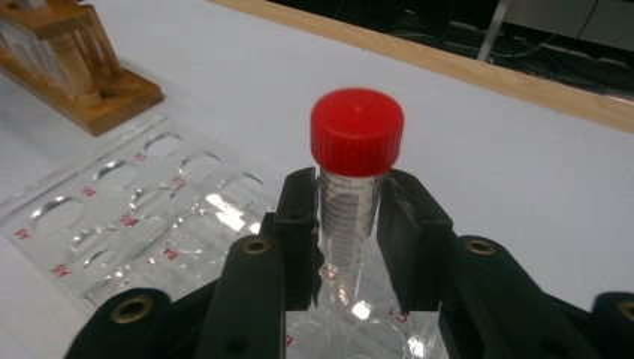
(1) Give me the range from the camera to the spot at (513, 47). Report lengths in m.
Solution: around 1.71m
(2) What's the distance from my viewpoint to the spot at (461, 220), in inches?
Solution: around 8in
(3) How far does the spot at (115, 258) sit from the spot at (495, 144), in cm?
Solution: around 26cm
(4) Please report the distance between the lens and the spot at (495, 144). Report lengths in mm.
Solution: around 257mm
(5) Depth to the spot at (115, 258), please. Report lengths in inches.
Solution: around 4in
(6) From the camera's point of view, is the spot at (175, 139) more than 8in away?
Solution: no
